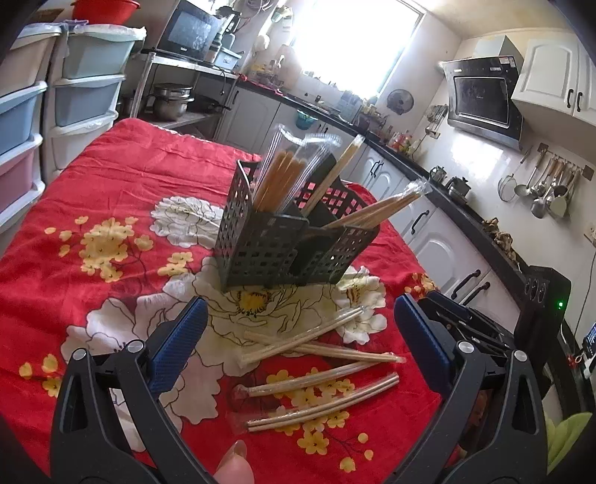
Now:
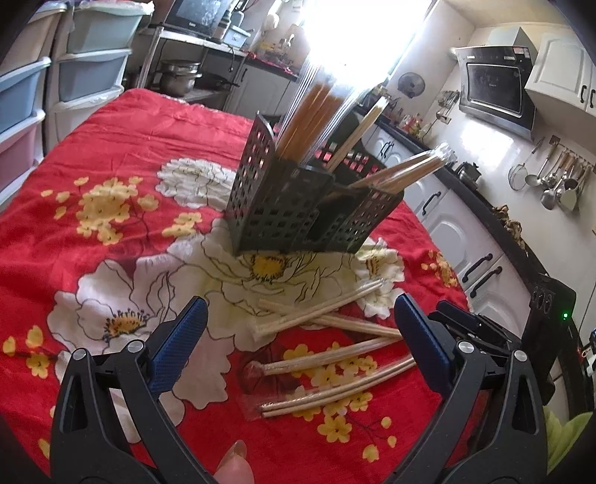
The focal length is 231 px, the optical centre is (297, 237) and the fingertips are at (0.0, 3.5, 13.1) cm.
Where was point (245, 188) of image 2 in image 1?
[230, 232]
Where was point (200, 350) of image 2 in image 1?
[194, 374]
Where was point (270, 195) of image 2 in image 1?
[251, 239]
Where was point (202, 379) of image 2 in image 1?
[196, 399]
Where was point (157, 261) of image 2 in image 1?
[154, 299]
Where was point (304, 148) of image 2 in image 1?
[278, 200]
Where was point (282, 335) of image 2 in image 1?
[265, 362]
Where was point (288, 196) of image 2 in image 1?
[267, 241]
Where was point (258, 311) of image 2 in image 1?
[243, 342]
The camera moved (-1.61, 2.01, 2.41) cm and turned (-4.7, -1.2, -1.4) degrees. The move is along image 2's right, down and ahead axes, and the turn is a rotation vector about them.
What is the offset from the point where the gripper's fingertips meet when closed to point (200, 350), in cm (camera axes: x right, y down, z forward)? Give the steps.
Match in image 1: (194, 374)
Lens distortion: too large to triangulate
Estimated depth ≈ 13.9 cm
Right of the camera ≈ -6.9 cm
Down from the camera ≈ 8.0 cm
From the fingertips = (right, down, depth) - fingertips = (-6.9, 8.0, 13.9) - (0.0, 3.5, 13.1) = (-6.9, 4.5, 0.8) cm
Between the fingers? no
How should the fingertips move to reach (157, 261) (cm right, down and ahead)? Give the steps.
Match in image 1: (154, 299)
Lens distortion: too large to triangulate
Estimated depth ≈ 15.8 cm
Right of the camera ≈ -11.2 cm
Down from the camera ≈ 1.9 cm
From the fingertips = (right, down, depth) - fingertips = (-11.2, 1.9, 15.8) - (0.0, 3.5, 13.1) = (-11.2, -1.6, 2.7) cm
Between the fingers? no
